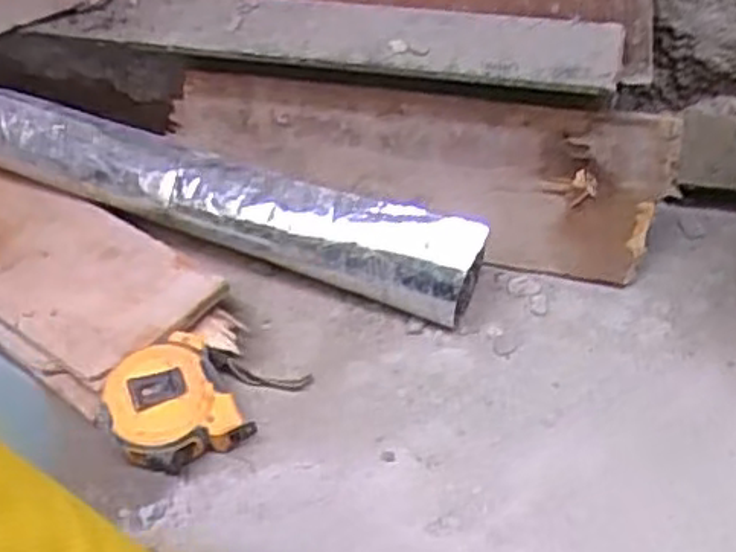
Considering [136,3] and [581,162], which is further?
[136,3]

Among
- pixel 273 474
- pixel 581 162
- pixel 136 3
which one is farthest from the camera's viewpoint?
pixel 136 3

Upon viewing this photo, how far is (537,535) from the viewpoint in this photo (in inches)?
20.50

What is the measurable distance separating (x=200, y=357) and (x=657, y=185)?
0.337 meters

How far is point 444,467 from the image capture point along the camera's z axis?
1.846ft

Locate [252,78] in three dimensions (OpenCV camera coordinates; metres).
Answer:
(-0.089, -0.152, 0.695)

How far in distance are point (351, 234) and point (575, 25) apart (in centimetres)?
22.1

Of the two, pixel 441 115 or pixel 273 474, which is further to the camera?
pixel 441 115

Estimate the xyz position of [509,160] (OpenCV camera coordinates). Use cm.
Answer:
(10.4, -8.5, 65.7)

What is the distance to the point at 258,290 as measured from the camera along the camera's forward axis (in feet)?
2.247

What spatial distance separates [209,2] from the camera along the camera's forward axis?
724 millimetres

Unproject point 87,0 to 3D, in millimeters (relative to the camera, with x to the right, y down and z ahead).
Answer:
(-218, -214, 707)

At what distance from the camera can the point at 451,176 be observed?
673 mm

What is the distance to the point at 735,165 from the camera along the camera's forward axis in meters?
0.689

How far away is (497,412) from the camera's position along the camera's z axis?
1.935ft

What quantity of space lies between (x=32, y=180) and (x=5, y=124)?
0.053 metres

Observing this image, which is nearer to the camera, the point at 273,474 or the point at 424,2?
the point at 273,474

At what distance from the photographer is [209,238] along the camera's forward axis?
2.241ft

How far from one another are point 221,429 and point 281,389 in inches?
2.71

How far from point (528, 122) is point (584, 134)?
0.042 meters

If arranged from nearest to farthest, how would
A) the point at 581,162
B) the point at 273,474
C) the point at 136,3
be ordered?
1. the point at 273,474
2. the point at 581,162
3. the point at 136,3

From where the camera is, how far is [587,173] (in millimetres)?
635
